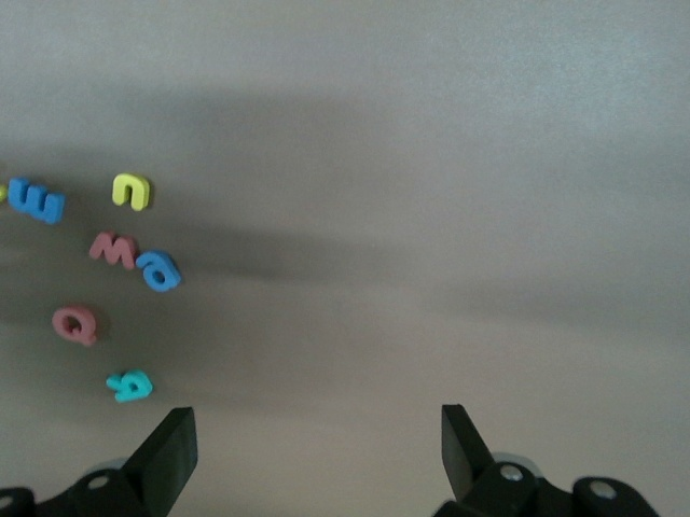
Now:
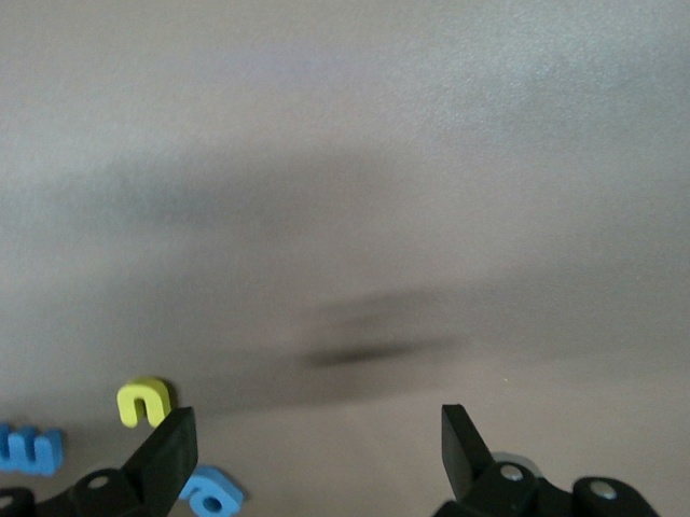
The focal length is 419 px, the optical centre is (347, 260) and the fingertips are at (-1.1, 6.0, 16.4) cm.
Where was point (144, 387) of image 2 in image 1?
[135, 178]
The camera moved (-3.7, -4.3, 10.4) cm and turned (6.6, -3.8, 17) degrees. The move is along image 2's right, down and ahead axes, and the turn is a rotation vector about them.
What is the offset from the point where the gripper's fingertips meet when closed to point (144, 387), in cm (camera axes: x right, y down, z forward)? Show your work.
Same point in image 1: (135, 178)
Lens distortion: small
Without the rotation = (135, 178) rotated by (-6.6, 3.8, -17) degrees = (163, 287)
Shift in y = 287 - 387 = -100 px
Pixels from centre = 287 - 260 = 27 px
Depth = (focal length * move down - pixels from centre * move ahead) / shift = (419 * (-4.3) - 27 * 10.4) / (-100) = (-1801.7 - 280.8) / (-100) = -2082.5 / (-100) = 20.8 cm
Right of the camera ~ -10.2 cm
Down from the camera ~ 6.4 cm
Offset = (right, down, depth) - fingertips = (-10.2, 6.4, 20.8) - (-1.1, 6.0, 16.4) = (-9.1, 0.4, 4.4) cm
Between the fingers? no
